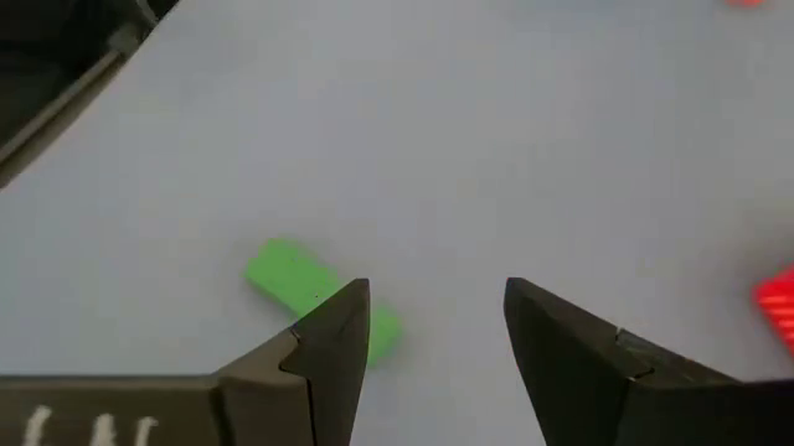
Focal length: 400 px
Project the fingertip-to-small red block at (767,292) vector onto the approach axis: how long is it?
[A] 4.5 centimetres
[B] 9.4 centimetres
[B]
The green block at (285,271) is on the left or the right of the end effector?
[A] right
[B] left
[B]
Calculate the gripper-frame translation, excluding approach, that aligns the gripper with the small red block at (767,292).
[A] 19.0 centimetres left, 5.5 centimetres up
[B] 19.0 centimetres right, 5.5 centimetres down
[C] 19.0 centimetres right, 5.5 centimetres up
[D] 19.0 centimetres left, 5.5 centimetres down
[B]
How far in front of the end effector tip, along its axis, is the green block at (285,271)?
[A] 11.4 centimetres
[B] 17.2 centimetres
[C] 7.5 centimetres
[C]
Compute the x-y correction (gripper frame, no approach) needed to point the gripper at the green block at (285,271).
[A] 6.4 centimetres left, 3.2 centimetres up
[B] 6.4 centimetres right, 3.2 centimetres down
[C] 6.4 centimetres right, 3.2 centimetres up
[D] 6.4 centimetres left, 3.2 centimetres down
[D]
